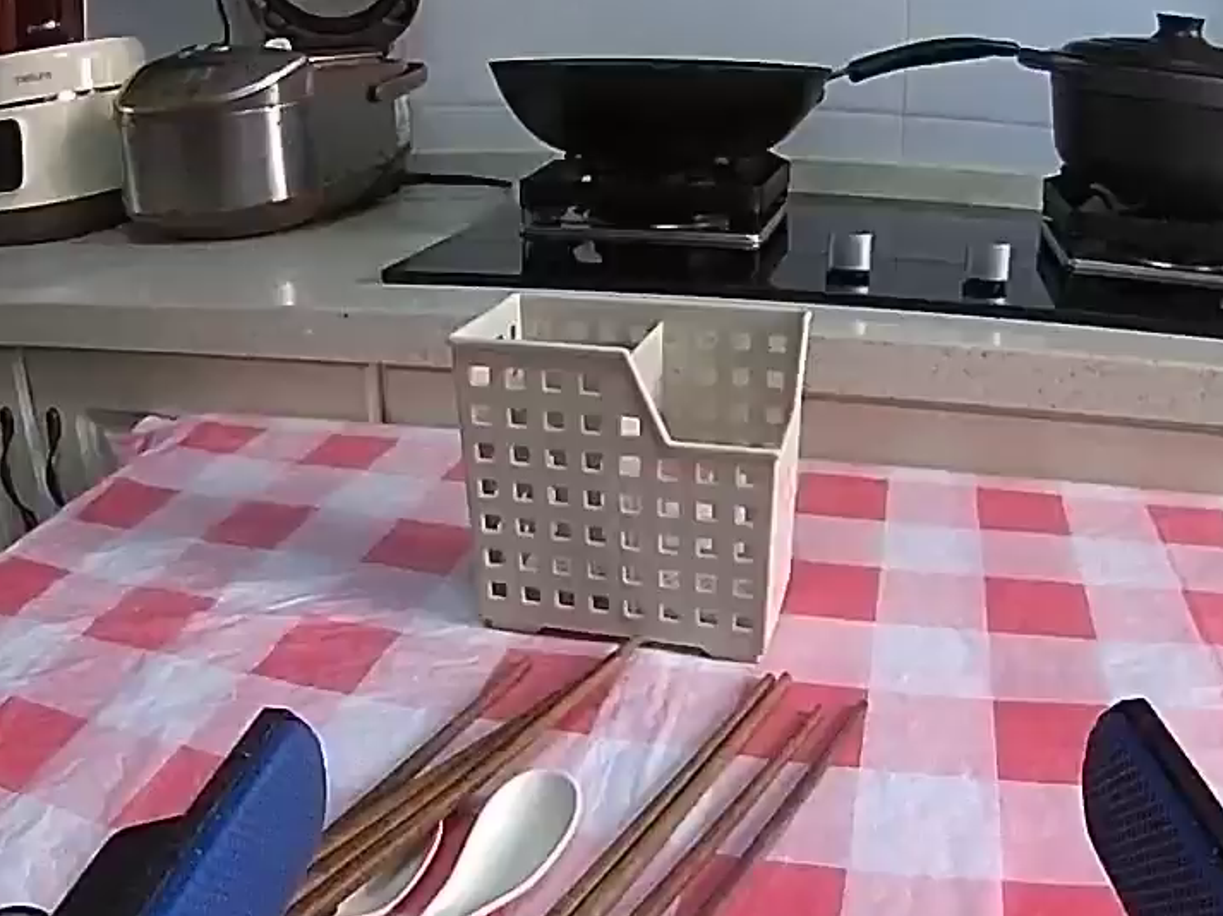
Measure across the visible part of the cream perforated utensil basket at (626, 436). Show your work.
Actual size ≈ 15.1 cm
Edges: (463, 465), (795, 485)
Apparent size = √((795 − 463)² + (485 − 465)²) = 333 px
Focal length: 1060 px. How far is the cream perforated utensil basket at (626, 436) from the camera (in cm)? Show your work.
Distance from the camera = focal length × actual size ÷ apparent size = 1060 × 15.1 ÷ 333 = 48.1 cm
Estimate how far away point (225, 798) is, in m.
0.092
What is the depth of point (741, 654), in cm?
48.6
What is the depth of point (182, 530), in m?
0.595
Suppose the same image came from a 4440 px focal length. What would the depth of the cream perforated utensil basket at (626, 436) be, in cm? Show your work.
Distance from the camera = focal length × actual size ÷ apparent size = 4440 × 15.1 ÷ 333 = 201.3 cm
